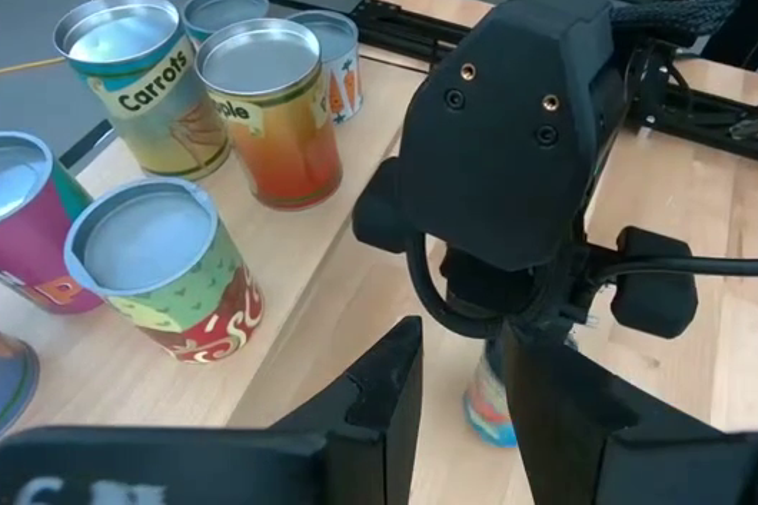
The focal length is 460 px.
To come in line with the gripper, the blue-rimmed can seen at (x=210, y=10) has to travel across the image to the right.
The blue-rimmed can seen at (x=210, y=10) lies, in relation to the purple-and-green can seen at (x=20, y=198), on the right side of it in the image.
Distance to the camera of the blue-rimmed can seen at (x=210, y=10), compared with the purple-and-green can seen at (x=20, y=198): farther.
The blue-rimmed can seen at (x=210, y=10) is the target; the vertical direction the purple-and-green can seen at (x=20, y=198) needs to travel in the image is up.
